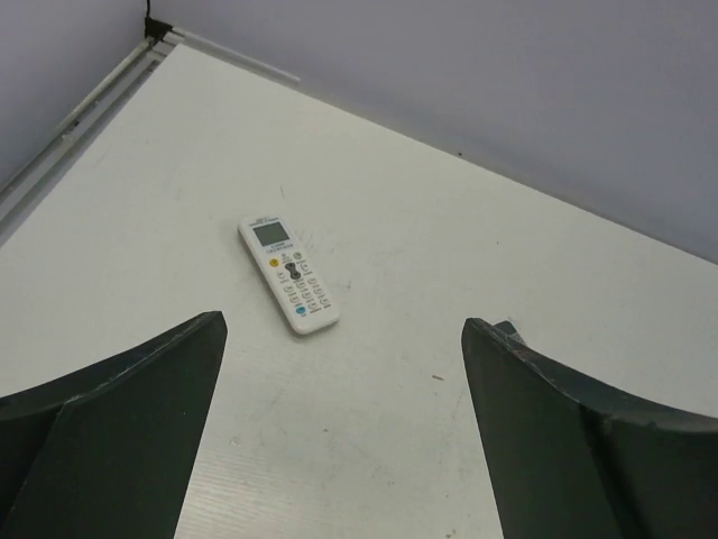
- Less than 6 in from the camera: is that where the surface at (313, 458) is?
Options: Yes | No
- No
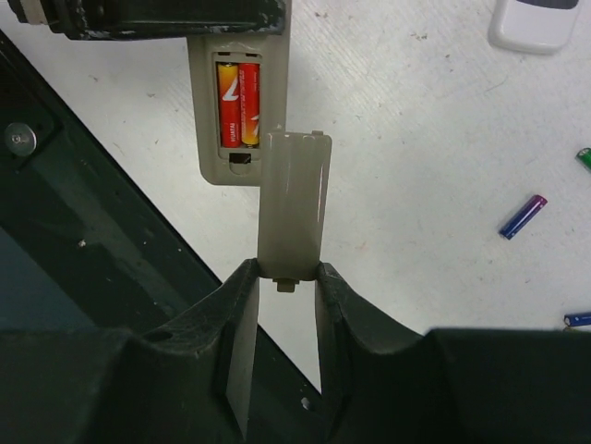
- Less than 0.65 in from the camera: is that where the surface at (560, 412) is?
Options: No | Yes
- No
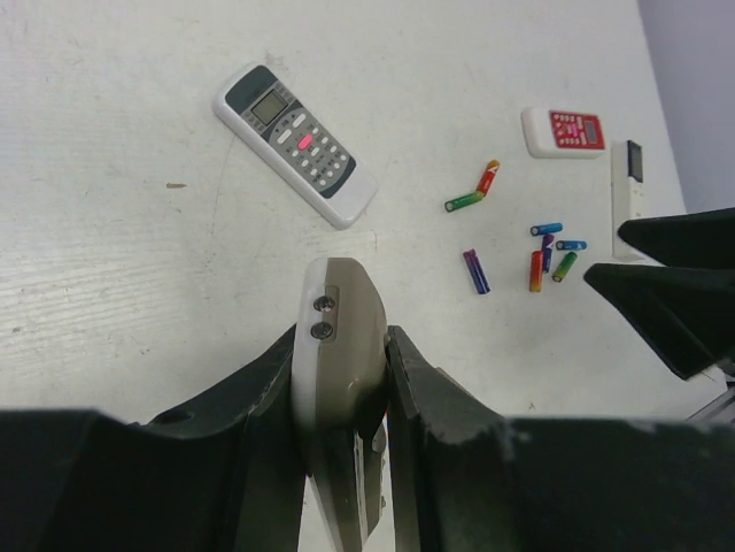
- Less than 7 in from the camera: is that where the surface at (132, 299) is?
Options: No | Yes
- No
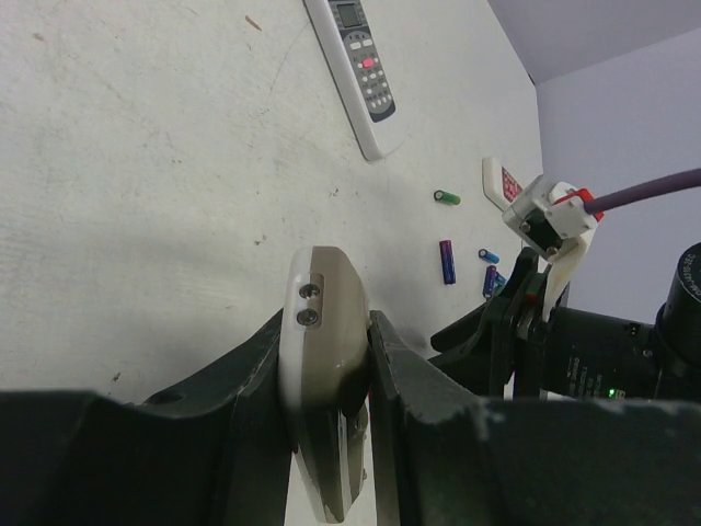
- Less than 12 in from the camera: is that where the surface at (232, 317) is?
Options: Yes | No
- Yes
